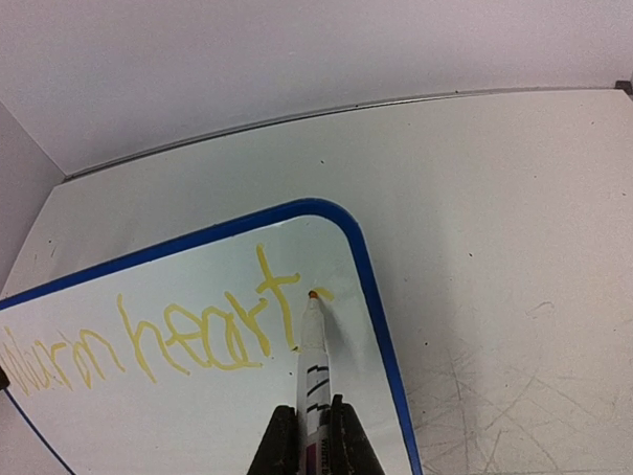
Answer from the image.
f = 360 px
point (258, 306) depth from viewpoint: 14.7 cm
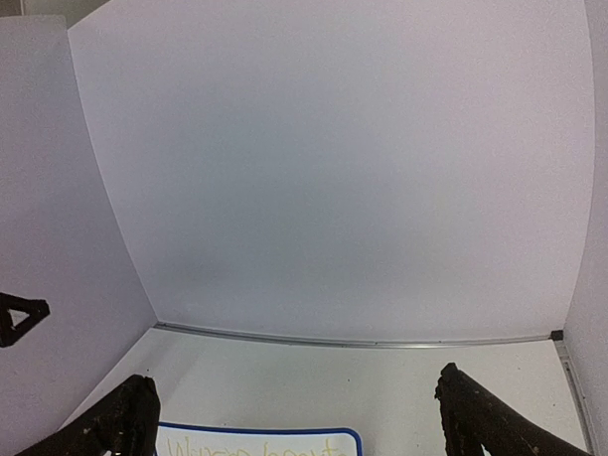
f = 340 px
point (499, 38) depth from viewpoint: 44.8 cm
